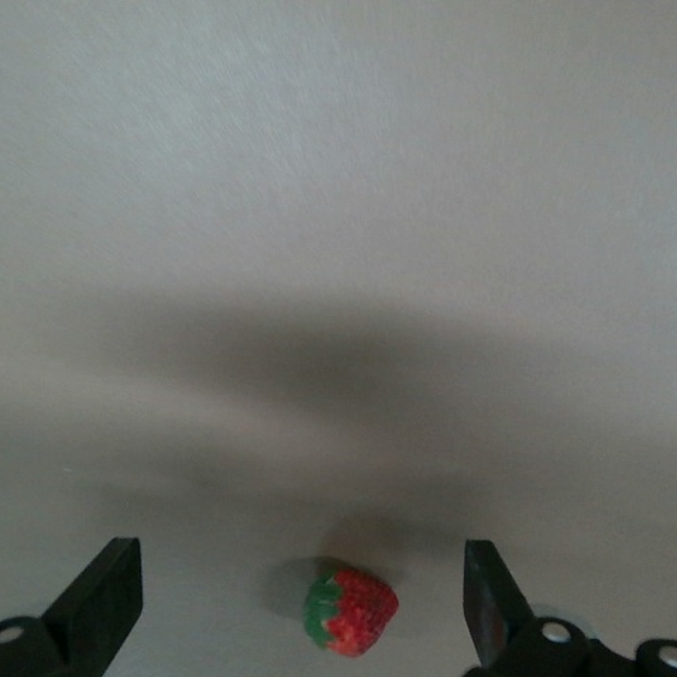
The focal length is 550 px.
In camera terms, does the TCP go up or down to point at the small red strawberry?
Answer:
Down
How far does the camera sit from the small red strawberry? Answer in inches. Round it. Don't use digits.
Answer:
Eight inches
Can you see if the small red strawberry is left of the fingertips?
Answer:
No
